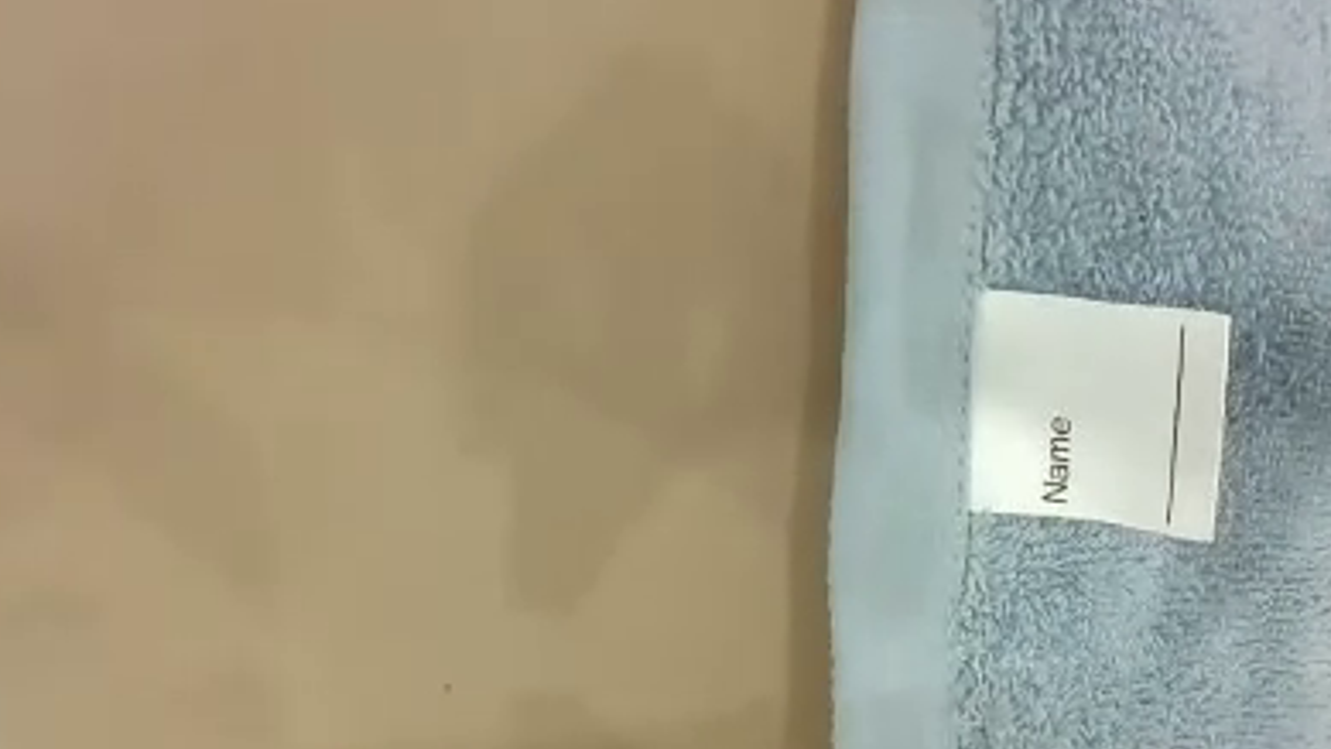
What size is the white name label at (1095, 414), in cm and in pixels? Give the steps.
Actual size ≈ 3.1 cm
Opposite edges: (1085, 522), (1107, 301)
Apparent size = sqrt((1107 - 1085)^2 + (522 - 301)^2) = 222 px
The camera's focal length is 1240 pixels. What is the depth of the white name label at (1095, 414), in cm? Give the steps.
Depth = focal length * actual size / apparent size = 1240 * 3.1 / 222 = 17.3 cm
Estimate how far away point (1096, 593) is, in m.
0.171
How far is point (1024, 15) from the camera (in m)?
0.152
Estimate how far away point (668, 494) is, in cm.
16.7
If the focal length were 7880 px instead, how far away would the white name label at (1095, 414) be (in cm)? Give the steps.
Depth = focal length * actual size / apparent size = 7880 * 3.1 / 222 = 110.0 cm
